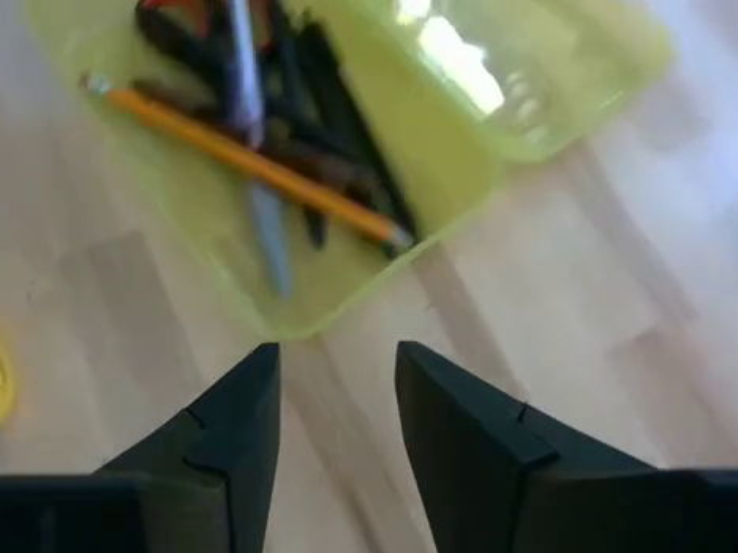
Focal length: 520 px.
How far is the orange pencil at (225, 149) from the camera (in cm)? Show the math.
Actual size ≈ 19.1 cm
Edge pixels: (82, 77), (412, 244)
Size in pixels = √((412 - 82)² + (244 - 77)²) = 370 px
Depth = focal length · actual size / size in pixels = 520 · 19.1 / 370 = 26.8 cm
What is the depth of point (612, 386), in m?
0.241
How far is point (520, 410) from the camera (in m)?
0.074
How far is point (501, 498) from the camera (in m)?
0.064
